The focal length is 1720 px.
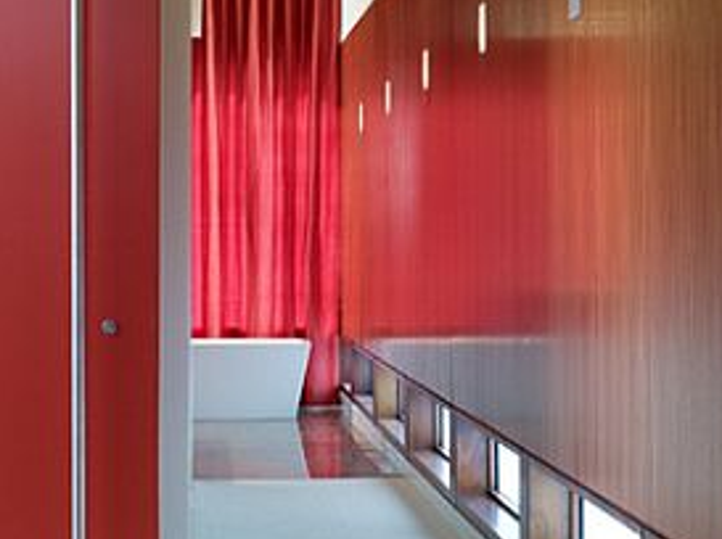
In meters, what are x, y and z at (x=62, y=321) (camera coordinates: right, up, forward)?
(-0.89, -0.15, 5.09)

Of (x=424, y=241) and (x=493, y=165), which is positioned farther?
(x=424, y=241)

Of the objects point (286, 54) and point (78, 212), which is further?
point (286, 54)

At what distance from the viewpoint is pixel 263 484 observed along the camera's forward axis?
893 centimetres

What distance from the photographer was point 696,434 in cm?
382

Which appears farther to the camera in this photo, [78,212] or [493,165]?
[493,165]

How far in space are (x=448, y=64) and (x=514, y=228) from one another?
1.70 metres

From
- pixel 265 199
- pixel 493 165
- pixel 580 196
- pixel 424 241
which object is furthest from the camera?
pixel 265 199

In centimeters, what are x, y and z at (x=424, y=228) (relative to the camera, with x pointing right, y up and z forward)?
(30, 19, 814)

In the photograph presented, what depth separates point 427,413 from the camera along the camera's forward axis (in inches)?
345

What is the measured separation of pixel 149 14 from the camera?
5082mm

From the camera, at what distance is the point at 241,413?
1264 centimetres

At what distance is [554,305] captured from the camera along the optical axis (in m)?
5.27

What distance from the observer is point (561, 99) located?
516 centimetres

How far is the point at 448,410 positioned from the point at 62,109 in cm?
307

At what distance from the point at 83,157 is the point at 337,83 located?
813cm

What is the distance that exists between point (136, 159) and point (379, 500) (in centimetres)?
376

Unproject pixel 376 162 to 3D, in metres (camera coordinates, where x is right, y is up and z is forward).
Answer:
(0.09, 0.64, 10.30)

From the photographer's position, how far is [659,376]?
412 cm

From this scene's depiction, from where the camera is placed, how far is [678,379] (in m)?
3.97

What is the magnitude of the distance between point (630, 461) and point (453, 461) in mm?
3043

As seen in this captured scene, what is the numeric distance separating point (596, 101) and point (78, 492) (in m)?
1.89

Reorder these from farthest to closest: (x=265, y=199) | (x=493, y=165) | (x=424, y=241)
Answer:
(x=265, y=199) > (x=424, y=241) > (x=493, y=165)
